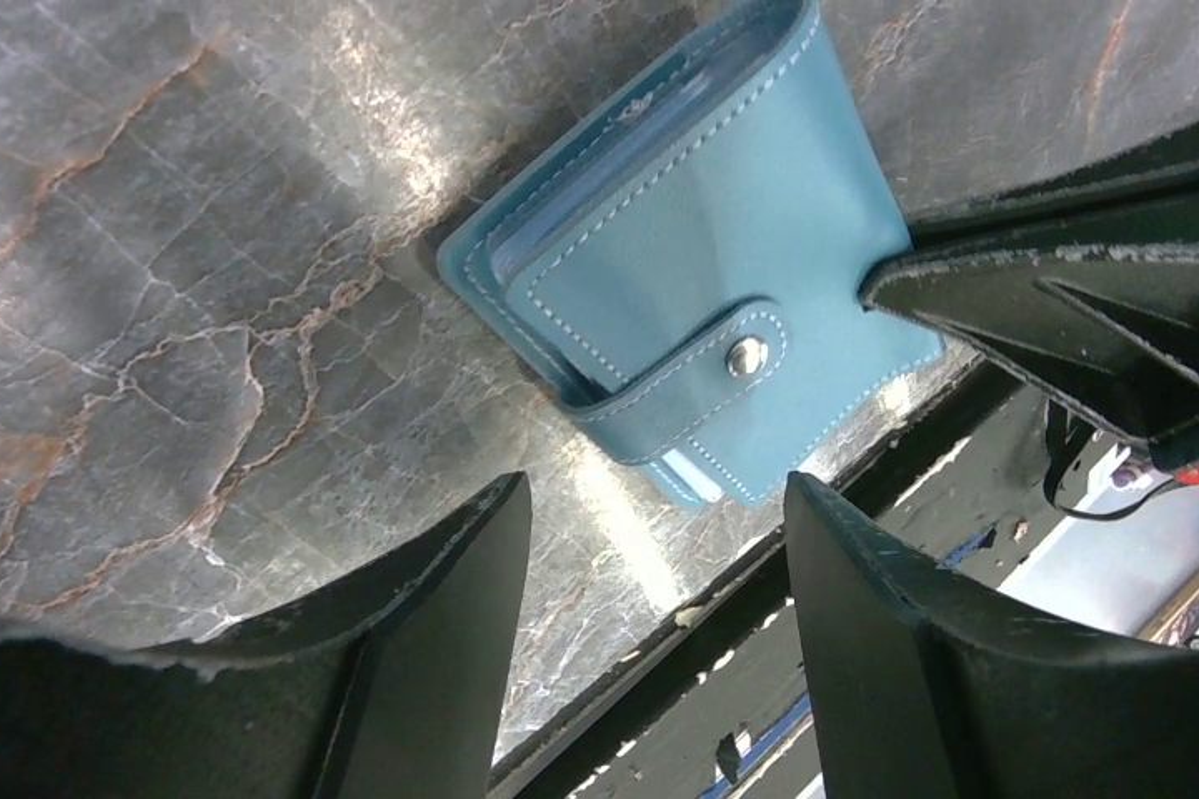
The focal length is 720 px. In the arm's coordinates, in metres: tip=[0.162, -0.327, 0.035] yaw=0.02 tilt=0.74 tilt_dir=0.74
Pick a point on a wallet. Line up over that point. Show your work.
Wallet: pixel (661, 262)
Spot straight below the gripper: (623, 466)
Error right in the image: about 0.003 m
Error up in the image: about 0.047 m
Image right, in the arm's axes = (cos(yaw), sin(yaw)) = (cos(0.02), sin(0.02)) = (1.000, 0.020)
Image up, in the arm's axes = (-sin(yaw), cos(yaw)) = (-0.020, 1.000)
Move = error right * image right + error up * image up = 0.003 * (1.000, 0.020) + 0.047 * (-0.020, 1.000) = (0.002, 0.047) m
Goal = tip + move = (0.162, -0.327) + (0.002, 0.047) = (0.164, -0.280) m
Length of the move = sqrt(0.002^2 + 0.047^2) = 0.047 m
Lined up to begin with (within 0.02 m)? 0.047 >= 0.02, so no
